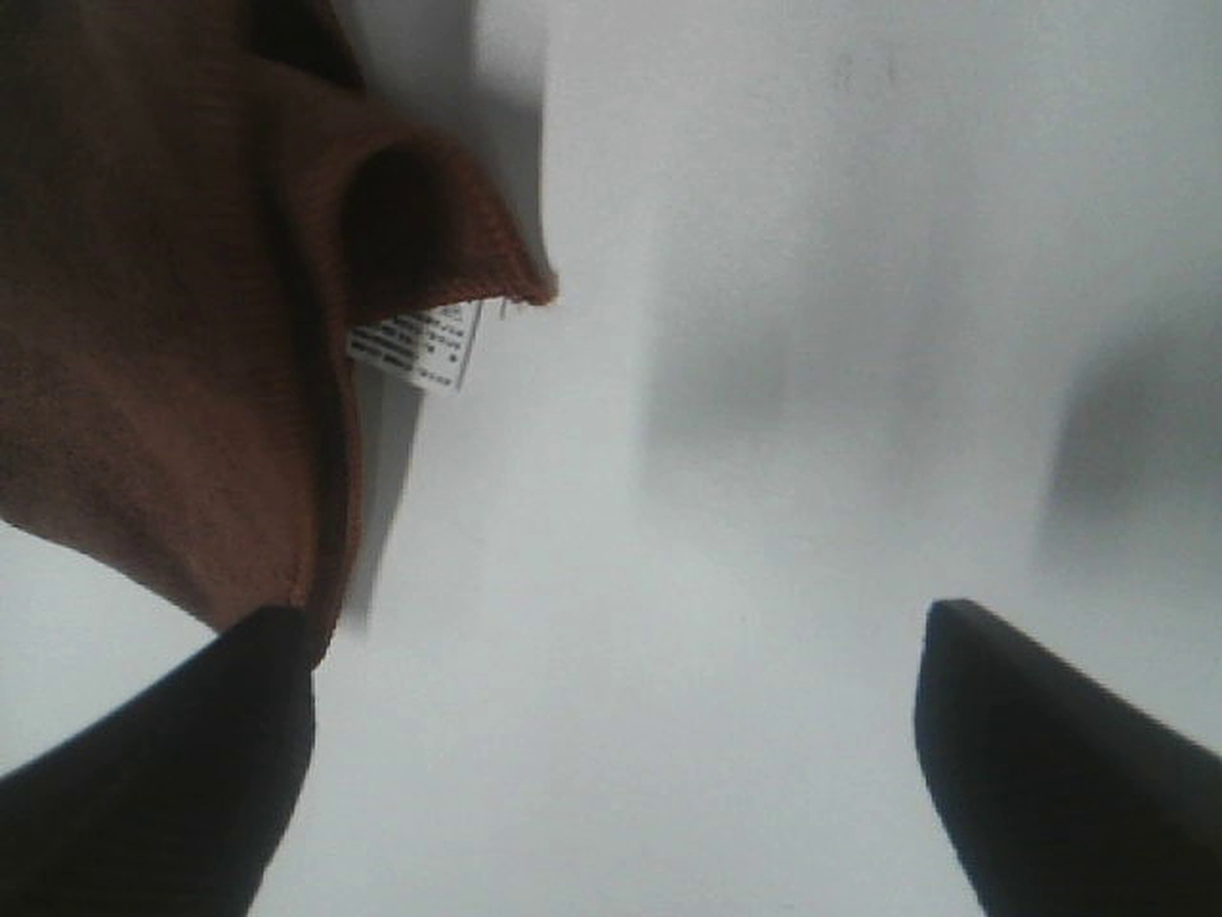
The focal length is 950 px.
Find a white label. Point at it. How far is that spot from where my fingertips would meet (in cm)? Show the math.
Where the fingertips would meet: at (613, 674), depth ~ 12.0 cm
White label: at (424, 344), depth ~ 18.6 cm
Forward = object depth - fingertip depth = 18.6 - 12.0 = 6.6 cm
Right of the fingertips ~ -3.7 cm
Down from the fingertips ~ -4.7 cm
Straight-line distance = sqrt(forward**2 + right**2 + down**2) = sqrt(6.6**2 + (-3.7)**2 + (-4.7)**2) = 8.9 cm
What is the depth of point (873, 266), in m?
0.15
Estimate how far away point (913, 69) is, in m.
0.14
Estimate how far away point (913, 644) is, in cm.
16.1
